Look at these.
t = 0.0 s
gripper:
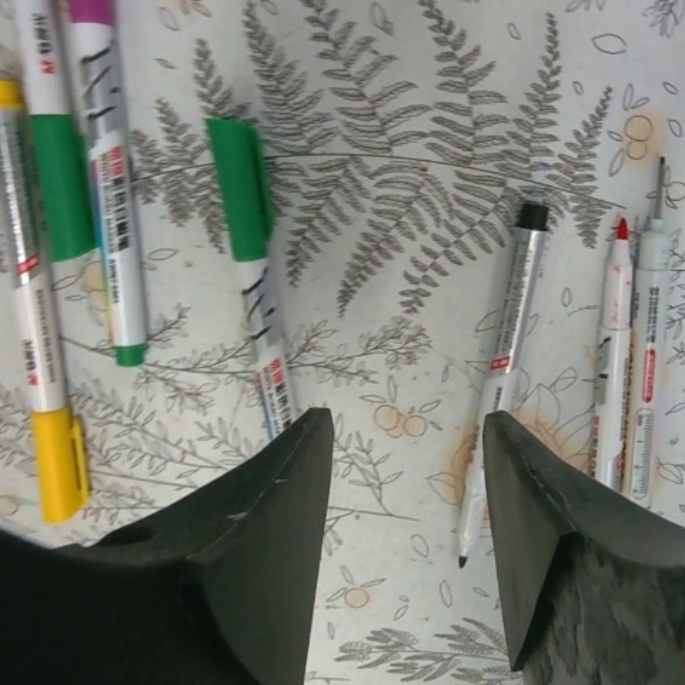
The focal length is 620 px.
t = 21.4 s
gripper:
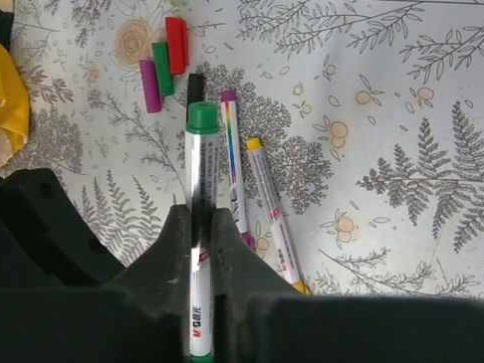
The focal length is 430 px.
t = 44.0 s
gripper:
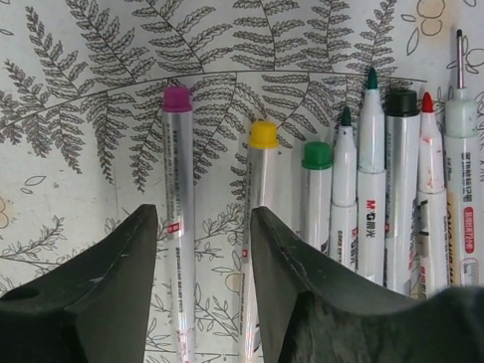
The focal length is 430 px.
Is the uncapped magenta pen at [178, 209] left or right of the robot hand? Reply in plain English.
Relative to my fingers, the uncapped magenta pen at [178, 209] is on my left.
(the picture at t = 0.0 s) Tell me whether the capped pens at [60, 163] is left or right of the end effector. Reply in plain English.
With the gripper as reference, the capped pens at [60, 163] sits to the left.
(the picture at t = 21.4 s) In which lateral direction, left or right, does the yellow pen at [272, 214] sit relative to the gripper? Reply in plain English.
The side of the gripper that the yellow pen at [272, 214] is on is the right.
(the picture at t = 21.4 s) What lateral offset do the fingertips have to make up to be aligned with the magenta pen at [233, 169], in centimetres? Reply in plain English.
Taken left-right from the claw, the magenta pen at [233, 169] is located 2.0 centimeters to the right.
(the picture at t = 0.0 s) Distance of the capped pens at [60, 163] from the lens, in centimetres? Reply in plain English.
The range from the camera to the capped pens at [60, 163] is 17.7 centimeters.
